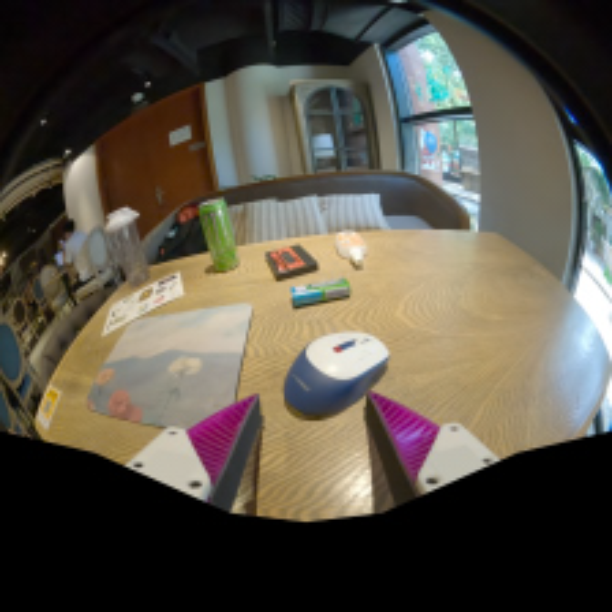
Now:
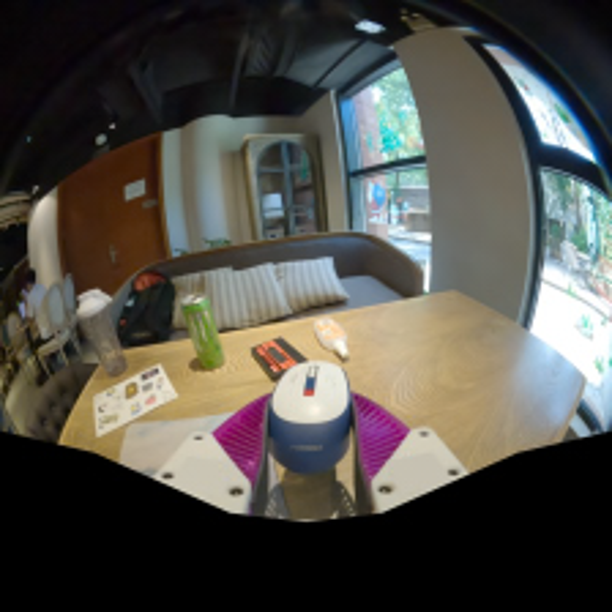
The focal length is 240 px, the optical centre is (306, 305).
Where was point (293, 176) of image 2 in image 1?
[345, 120]
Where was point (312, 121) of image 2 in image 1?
[360, 70]
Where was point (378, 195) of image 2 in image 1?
[430, 142]
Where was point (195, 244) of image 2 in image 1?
[244, 181]
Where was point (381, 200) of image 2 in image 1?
[432, 147]
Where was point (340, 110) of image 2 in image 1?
[386, 62]
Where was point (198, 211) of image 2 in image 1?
[246, 151]
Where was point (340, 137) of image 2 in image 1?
[389, 85]
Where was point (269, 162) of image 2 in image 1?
[317, 105]
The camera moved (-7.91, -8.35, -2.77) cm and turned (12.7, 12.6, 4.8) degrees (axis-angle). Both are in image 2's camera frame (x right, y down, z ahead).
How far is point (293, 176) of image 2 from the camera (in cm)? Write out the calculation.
In image 1: (345, 120)
Lens distortion: too large to triangulate
Estimated depth ≈ 247.9 cm
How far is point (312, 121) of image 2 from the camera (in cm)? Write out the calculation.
In image 1: (360, 70)
Lens distortion: too large to triangulate
Estimated depth ≈ 232.7 cm
